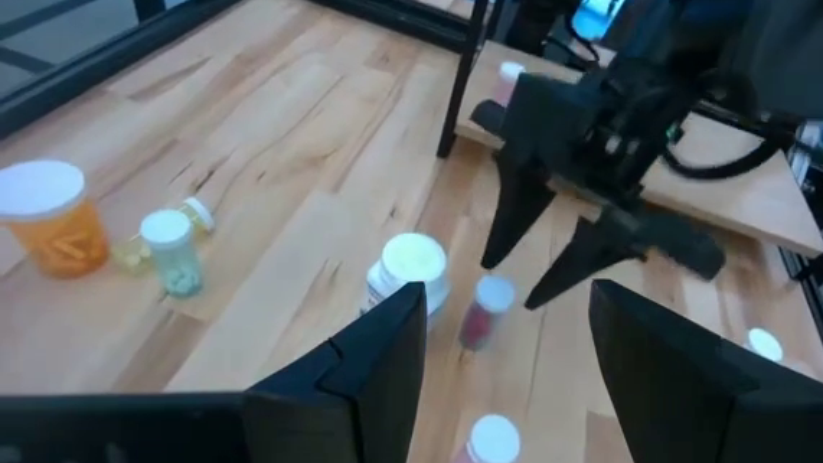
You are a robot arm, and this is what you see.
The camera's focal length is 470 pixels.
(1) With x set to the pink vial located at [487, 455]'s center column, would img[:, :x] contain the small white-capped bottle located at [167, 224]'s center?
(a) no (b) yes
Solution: (b)
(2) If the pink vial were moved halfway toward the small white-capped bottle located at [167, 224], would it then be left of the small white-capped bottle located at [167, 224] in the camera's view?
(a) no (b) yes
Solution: (a)
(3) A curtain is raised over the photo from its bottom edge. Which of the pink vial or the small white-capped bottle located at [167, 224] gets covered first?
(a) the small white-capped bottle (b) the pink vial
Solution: (b)
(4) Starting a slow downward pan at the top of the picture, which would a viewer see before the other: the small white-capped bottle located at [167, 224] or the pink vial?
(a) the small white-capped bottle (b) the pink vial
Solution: (a)
